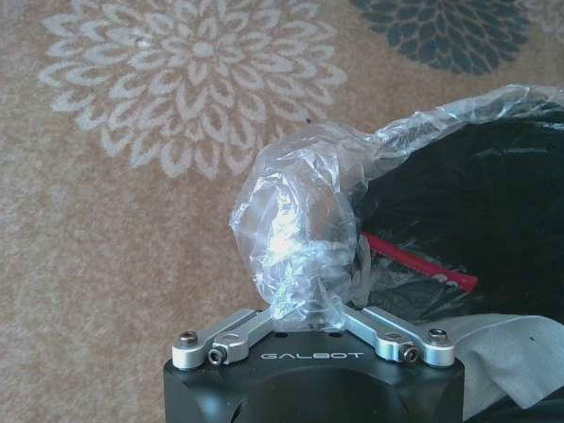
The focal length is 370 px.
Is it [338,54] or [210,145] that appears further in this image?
[338,54]

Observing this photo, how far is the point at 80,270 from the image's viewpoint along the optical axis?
43.0 centimetres

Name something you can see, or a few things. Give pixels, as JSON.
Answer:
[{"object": "red strip", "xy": [418, 264]}, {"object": "clear liner", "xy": [302, 237]}, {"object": "pale sheet", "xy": [512, 361]}]

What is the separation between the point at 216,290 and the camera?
44.9 cm

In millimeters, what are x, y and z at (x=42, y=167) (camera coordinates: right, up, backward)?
(-303, 55, -466)

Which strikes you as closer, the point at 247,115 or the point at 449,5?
the point at 247,115

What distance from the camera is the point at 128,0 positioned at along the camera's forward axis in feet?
1.929

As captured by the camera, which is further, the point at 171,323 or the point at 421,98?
the point at 421,98

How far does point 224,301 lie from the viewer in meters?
0.446

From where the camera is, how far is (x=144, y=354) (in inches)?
16.13

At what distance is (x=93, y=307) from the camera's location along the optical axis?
1.371 feet

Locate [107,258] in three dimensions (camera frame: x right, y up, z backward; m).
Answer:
(-0.207, -0.056, -0.440)

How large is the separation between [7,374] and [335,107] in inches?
21.00

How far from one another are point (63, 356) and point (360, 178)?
0.395 m

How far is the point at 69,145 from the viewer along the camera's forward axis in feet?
1.586

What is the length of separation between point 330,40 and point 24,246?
54.5 cm

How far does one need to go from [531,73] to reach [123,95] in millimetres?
709

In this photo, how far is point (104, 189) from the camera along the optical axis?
18.50 inches
